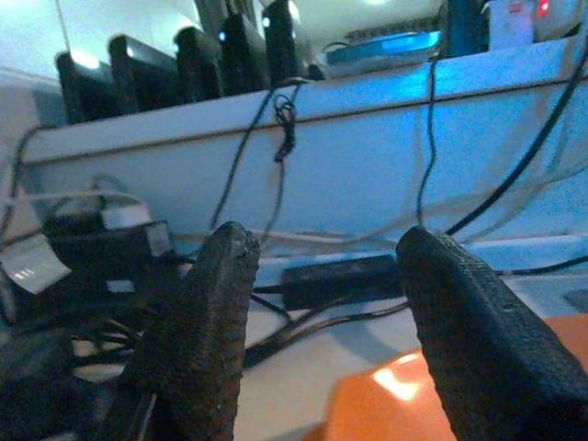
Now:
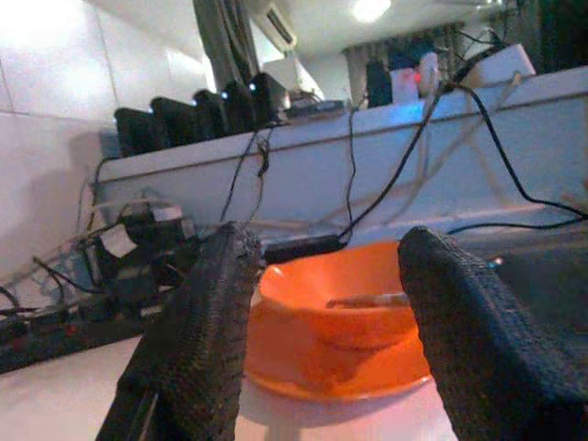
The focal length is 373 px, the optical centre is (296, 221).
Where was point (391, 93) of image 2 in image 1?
[489, 35]
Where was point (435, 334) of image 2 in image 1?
on the gripper
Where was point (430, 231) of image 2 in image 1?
on the gripper
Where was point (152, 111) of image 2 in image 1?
[110, 57]
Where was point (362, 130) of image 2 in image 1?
[451, 91]
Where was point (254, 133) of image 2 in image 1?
[270, 93]
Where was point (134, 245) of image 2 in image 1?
[63, 271]
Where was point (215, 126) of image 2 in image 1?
[206, 83]
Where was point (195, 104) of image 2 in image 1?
[176, 48]
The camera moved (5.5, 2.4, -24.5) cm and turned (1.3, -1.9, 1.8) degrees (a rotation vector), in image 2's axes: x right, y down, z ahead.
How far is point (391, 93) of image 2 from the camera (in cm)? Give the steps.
Match in image 1: (489, 35)
Lens distortion: small
With the camera's turn undone = (489, 35) rotated by (-1.3, 1.9, -1.8) degrees = (497, 36)
Shift in x = 497 - 391 = 106 px
Pixels from centre = 497 - 296 = 201 px
Depth = (focal length * move right - pixels from centre * move ahead) / shift = (373 * 5.5 - 201 * (-24.5)) / 106 = (2051.5 - (-4924.5)) / 106 = 6976 / 106 = 65.8 cm
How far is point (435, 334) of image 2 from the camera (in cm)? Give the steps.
Match in image 1: it moves with the camera, so can't triangulate
Depth: about 8.0 cm
